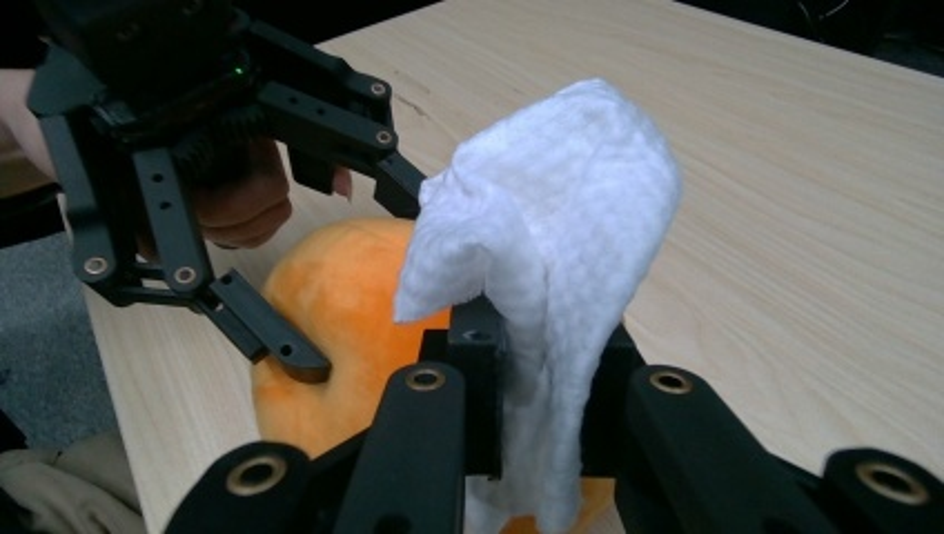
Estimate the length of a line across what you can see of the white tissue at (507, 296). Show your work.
Real span ≈ 3.8 cm
Edges: (406, 263), (612, 330)
Apparent span = √((612 − 406)² + (330 − 263)²) = 217 px
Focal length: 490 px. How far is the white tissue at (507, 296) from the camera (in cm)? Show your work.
Depth = focal length × real span ÷ apparent span = 490 × 3.8 ÷ 217 = 8.6 cm
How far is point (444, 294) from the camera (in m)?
0.087
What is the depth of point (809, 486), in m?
0.056
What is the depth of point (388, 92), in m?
0.181
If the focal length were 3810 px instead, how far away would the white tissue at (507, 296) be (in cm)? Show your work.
Depth = focal length × real span ÷ apparent span = 3810 × 3.8 ÷ 217 = 66.7 cm
